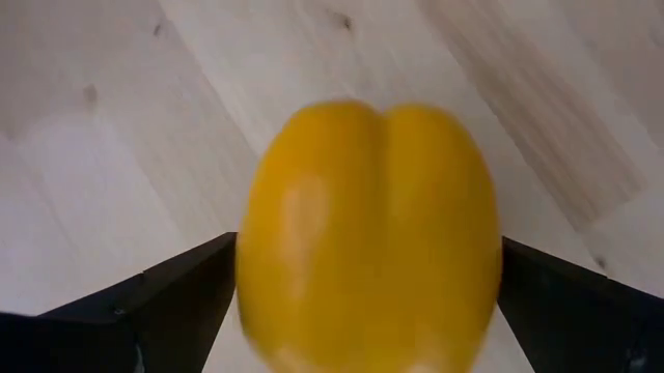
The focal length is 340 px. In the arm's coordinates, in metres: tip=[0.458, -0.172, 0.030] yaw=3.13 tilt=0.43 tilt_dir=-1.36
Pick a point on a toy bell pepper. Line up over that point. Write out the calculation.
Toy bell pepper: pixel (368, 233)
Where the gripper would land: (366, 248)
Gap right in the picture ≈ 0.001 m
Gap up in the picture ≈ 0.007 m
Picture right, in the arm's axes = (cos(yaw), sin(yaw)) = (cos(3.13), sin(3.13)) = (-1.000, 0.012)
Picture up, in the arm's axes = (-sin(yaw), cos(yaw)) = (-0.012, -1.000)
Move = gap right · picture right + gap up · picture up = 0.001 · (-1.000, 0.012) + 0.007 · (-0.012, -1.000) = (-0.001, -0.007) m
Target = tip + move = (0.458, -0.172) + (-0.001, -0.007) = (0.457, -0.179) m
Length of the move = √((-0.001)² + (-0.007)²) = 0.007 m
Lined up before moving (within 0.02 m)? 0.007 < 0.02, so yes
